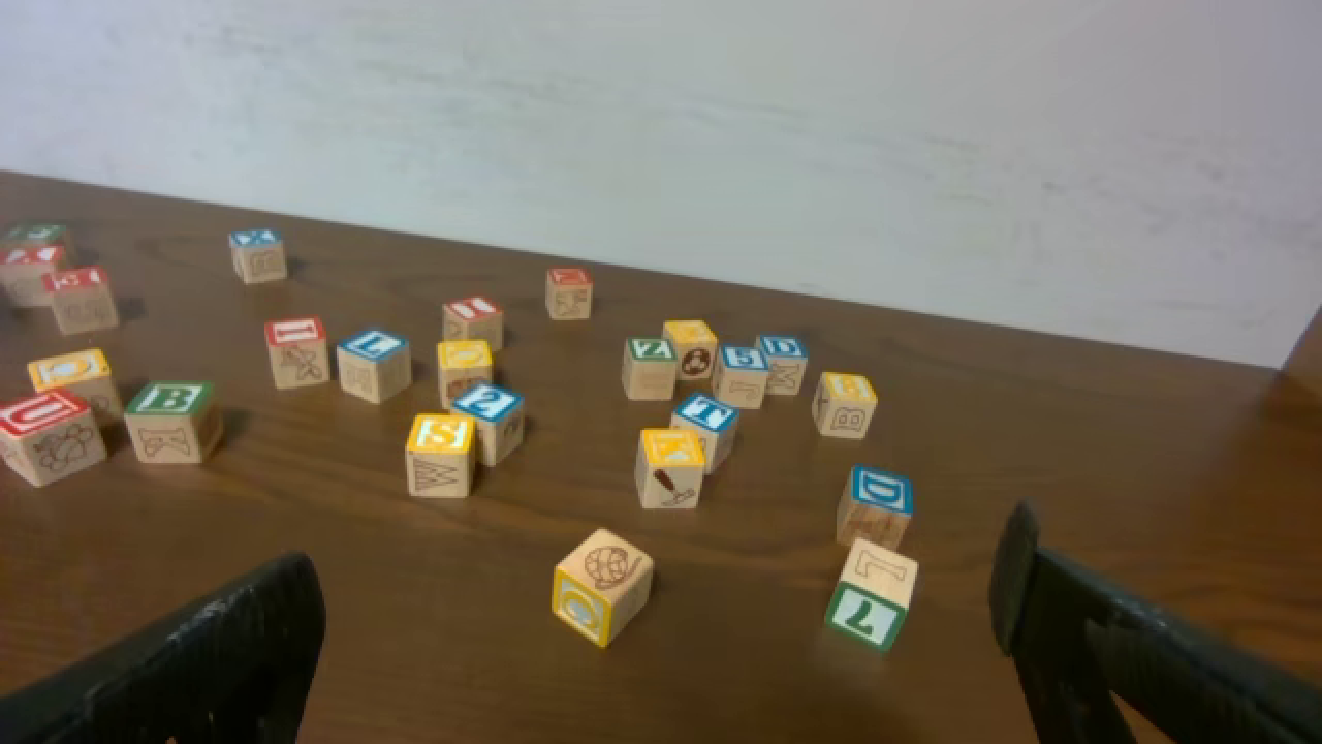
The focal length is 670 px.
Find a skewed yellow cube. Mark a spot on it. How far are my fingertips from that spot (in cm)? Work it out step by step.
Where the fingertips would meet: pixel (652, 615), depth ≈ 9.5 cm
Skewed yellow cube: pixel (438, 451), depth ≈ 32.2 cm
Ahead = object depth - fingertip depth = 32.2 - 9.5 = 22.7 cm
Right of the fingertips ≈ -10.3 cm
Down from the fingertips ≈ 0.5 cm
Straight-line distance = √(ahead² + right² + down²) = √(22.7² + (-10.3)² + 0.5²) = 24.9 cm
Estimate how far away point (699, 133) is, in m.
0.56
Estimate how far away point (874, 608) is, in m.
0.29
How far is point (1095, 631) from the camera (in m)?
0.08
